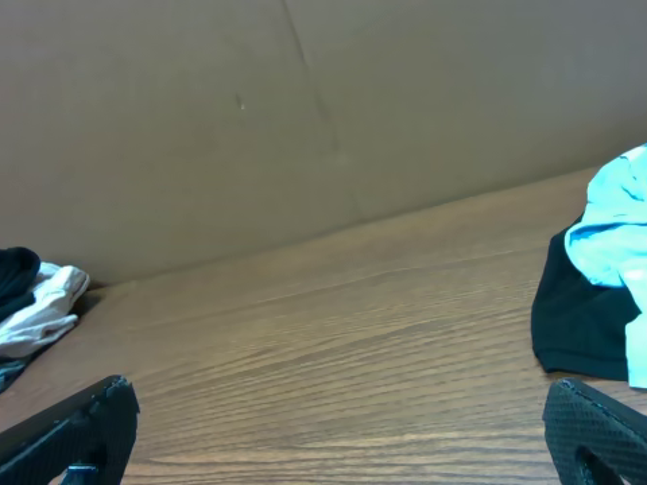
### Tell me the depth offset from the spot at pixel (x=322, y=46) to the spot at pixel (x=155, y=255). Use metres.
approximately 0.217 meters

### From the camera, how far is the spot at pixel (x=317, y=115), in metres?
approximately 0.570 meters

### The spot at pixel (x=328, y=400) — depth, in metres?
approximately 0.359 meters

